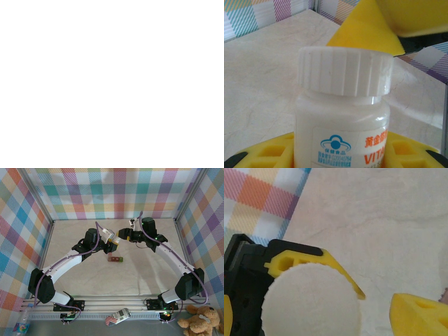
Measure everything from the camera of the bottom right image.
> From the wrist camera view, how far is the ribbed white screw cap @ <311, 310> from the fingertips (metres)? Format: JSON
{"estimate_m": 0.002}
